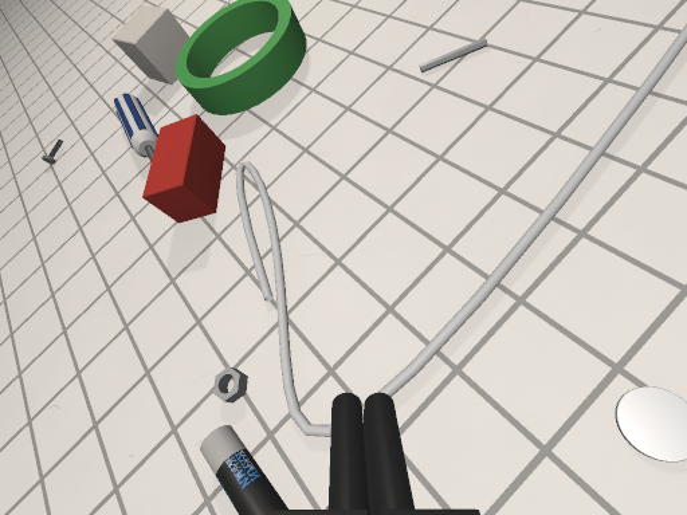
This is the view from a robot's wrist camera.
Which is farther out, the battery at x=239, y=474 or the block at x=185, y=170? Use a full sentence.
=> Of the two, the battery at x=239, y=474 and the block at x=185, y=170, the farther is the block.
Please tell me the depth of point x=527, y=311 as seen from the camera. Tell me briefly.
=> From the lens, point x=527, y=311 is about 0.139 meters away.
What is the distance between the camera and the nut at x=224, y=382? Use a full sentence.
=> In camera coordinates, the nut at x=224, y=382 has a depth of 0.169 meters.
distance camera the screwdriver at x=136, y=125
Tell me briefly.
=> The camera depth at the screwdriver at x=136, y=125 is 0.268 meters.
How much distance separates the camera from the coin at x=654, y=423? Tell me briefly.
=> The coin at x=654, y=423 sits 0.112 meters from the camera.
